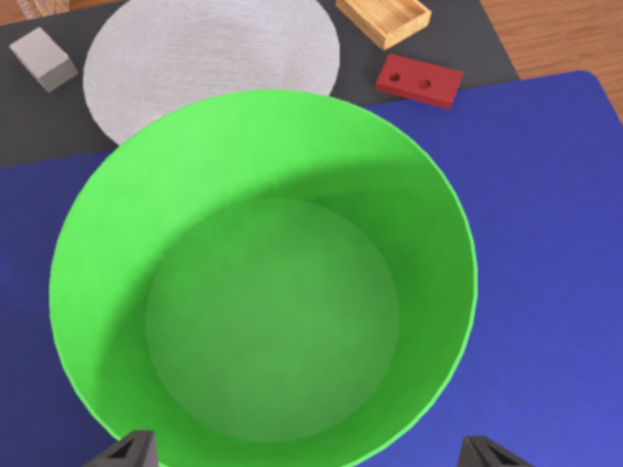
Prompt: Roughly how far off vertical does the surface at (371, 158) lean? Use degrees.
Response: Roughly 11°.

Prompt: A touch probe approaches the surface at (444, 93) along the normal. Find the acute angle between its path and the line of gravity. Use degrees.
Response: Roughly 2°.

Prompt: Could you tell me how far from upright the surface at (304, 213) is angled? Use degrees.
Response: Roughly 90°.

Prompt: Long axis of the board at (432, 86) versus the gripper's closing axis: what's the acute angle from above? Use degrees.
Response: Roughly 23°.

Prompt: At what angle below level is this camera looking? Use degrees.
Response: Roughly 63°.

